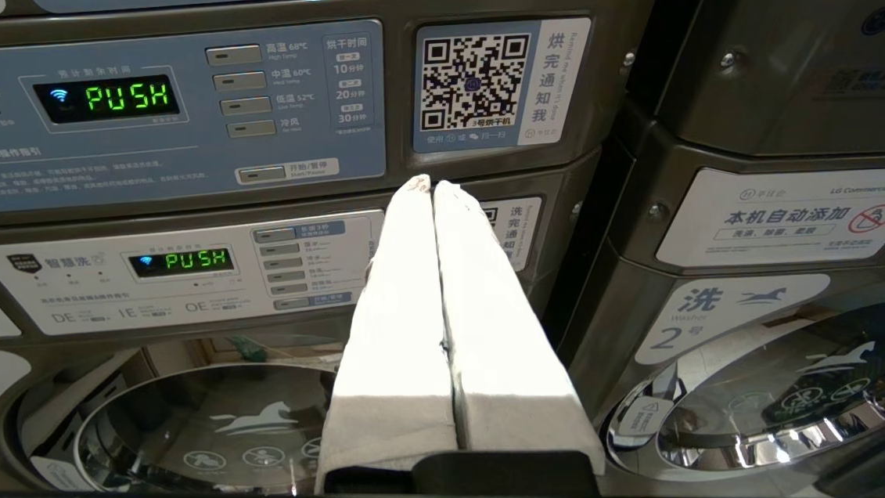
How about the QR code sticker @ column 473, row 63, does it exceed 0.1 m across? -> nope
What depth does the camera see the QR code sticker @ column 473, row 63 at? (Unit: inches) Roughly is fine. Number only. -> 12
